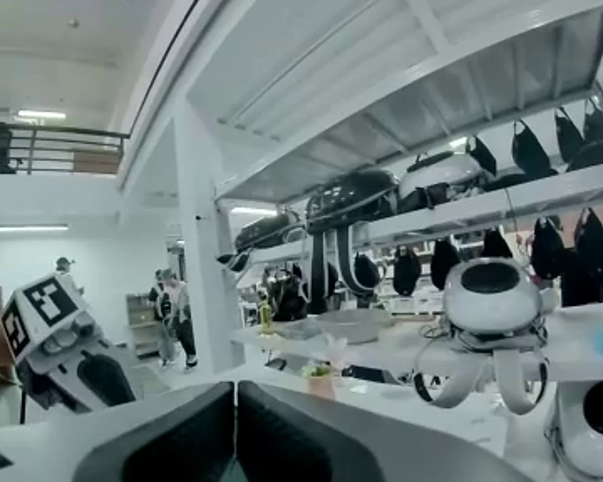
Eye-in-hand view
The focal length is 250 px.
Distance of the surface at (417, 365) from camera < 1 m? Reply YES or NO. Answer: YES
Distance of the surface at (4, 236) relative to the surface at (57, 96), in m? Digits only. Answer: 3.243
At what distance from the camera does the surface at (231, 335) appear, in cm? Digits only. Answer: 136.0
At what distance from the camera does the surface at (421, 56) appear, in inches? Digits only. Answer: 70.5
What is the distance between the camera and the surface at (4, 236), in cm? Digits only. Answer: 210.9
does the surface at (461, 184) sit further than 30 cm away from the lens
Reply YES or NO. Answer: YES
